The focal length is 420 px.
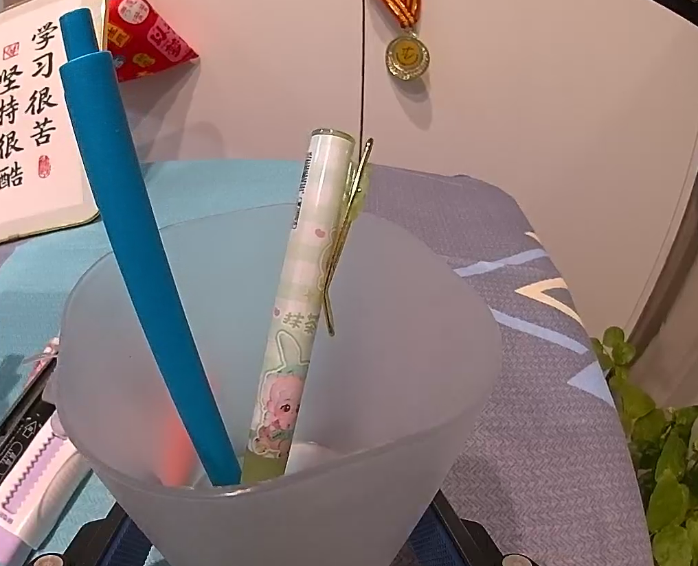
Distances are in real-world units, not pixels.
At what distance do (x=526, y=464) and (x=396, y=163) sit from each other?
0.50 m

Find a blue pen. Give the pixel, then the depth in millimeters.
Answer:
(142, 272), 62 millimeters

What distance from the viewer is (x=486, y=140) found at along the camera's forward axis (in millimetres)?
552

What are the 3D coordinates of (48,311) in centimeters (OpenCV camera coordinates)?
(-17.6, 0.9, 20.5)

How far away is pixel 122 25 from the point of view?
16.24 inches

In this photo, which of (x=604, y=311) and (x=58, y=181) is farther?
(x=604, y=311)

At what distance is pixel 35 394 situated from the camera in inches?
5.45

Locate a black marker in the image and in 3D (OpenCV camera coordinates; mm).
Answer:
(3, 469), at (-126, 63, 106)

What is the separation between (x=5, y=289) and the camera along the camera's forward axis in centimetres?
22.3

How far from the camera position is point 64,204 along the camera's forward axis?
286 mm

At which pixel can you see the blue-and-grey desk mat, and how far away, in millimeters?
(526, 449), 154 millimeters

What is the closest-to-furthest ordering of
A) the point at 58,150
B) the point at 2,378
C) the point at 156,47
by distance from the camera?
the point at 2,378 < the point at 58,150 < the point at 156,47

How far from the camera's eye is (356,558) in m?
0.07

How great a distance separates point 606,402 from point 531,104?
0.47m

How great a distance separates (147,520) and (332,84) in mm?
578

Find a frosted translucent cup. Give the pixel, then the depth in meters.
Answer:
(286, 517), 0.054 meters

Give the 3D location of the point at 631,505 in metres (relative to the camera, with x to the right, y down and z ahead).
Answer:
(0.124, 0.083, 0.131)

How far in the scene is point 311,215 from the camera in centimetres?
8.2

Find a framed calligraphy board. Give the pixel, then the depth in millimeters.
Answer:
[12, 128], 264 millimeters

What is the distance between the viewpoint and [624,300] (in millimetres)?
637

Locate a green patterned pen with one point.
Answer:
(300, 311)

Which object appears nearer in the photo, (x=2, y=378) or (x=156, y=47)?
(x=2, y=378)

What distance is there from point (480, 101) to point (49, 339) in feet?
1.82
